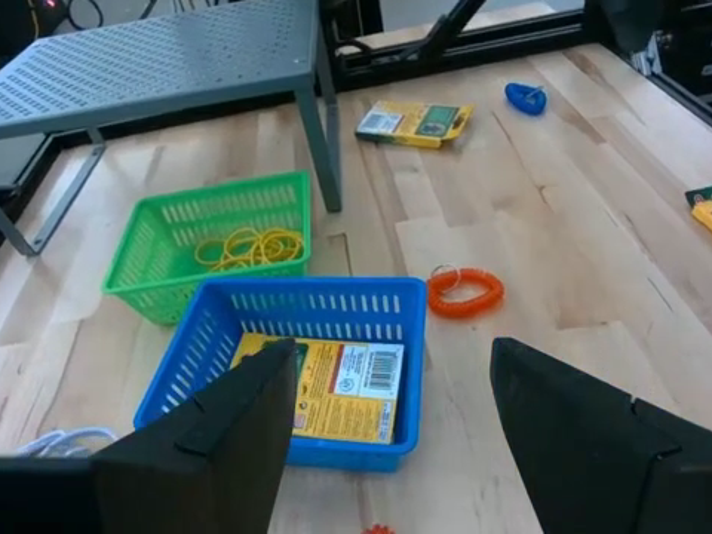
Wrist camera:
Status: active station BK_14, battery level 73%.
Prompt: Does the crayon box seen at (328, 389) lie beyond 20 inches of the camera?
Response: no

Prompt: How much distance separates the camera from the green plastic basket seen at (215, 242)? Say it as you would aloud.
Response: seventeen inches

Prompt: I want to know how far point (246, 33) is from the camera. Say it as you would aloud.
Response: seventeen inches

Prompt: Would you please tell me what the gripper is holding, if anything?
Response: The gripper does not appear to be holding anything, as the space between its open fingers shows only the table and items lying beyond.

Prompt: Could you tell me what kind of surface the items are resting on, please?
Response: They are resting on a light wooden tabletop.

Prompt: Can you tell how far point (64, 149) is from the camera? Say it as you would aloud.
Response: twenty-five inches

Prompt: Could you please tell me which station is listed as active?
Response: The active station is BK_14.

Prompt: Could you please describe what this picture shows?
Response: The picture shows a robot gripper's view of a wooden tabletop with a green basket holding a yellow cord, a blue basket with a yellow package inside, an orange coil with a metal ring, a grey perforated shelf and a few other small items.

